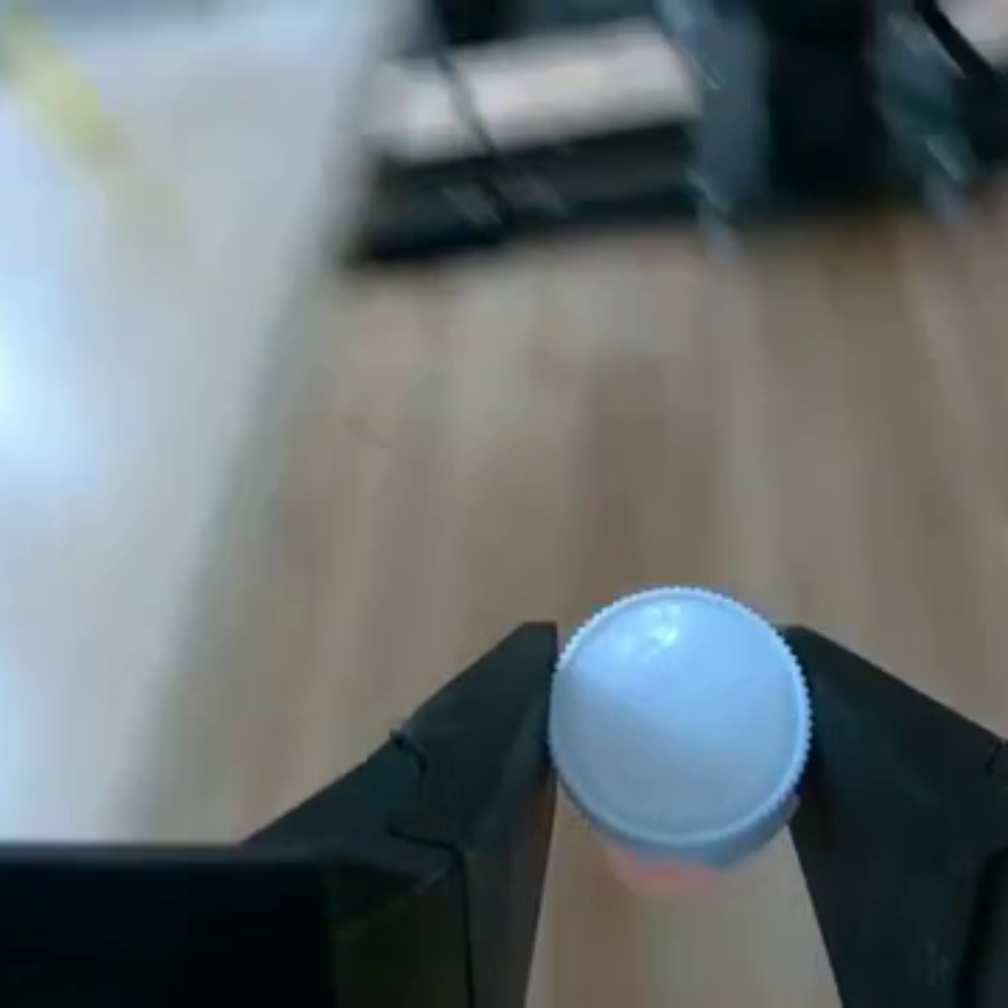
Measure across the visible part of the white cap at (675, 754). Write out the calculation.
True span ≈ 2.7 cm
Endpoints: (662, 859), (697, 590)
Span in pixels = √((697 - 662)² + (859 - 590)²) = 271 px
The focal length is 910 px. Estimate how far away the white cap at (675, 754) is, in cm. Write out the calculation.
Depth = focal length · true span / span in pixels = 910 · 2.7 / 271 = 9.1 cm
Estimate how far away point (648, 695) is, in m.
0.090
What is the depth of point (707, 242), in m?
0.437
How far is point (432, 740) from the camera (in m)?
0.073
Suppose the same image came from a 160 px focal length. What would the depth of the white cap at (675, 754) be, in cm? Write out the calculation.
Depth = focal length · true span / span in pixels = 160 · 2.7 / 271 = 1.6 cm
